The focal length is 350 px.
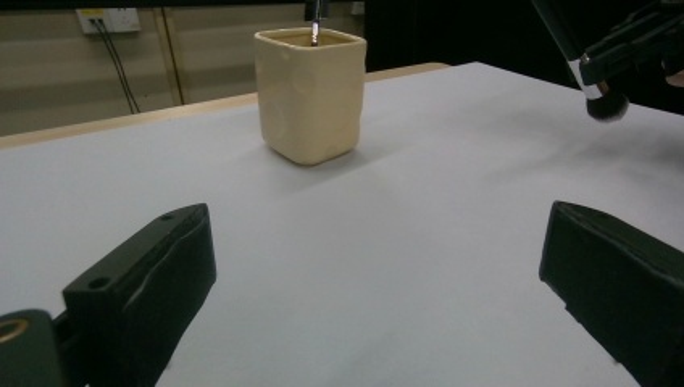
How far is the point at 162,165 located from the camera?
0.326 meters

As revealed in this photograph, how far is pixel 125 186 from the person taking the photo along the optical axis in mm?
294

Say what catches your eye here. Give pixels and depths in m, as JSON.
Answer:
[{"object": "cup", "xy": [312, 91], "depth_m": 0.287}, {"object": "held brush", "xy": [605, 105], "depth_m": 0.346}]

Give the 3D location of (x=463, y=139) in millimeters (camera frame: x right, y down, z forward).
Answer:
(140, -63, 404)

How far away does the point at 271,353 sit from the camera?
17.7 centimetres

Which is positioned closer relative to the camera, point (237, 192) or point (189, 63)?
point (237, 192)

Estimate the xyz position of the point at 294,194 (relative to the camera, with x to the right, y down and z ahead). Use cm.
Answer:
(-4.1, 0.1, 29.6)

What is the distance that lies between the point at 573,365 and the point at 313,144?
0.786 feet

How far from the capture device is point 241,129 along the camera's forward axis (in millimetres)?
398

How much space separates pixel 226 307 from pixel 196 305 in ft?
0.421

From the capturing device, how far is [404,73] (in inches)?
27.39

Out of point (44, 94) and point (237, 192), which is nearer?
point (237, 192)

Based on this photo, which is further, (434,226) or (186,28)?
(186,28)

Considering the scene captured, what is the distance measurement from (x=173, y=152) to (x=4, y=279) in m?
0.169

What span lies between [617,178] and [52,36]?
1.461 metres

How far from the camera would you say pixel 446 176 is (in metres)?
0.332

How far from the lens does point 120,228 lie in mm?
250

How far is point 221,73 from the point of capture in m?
1.491
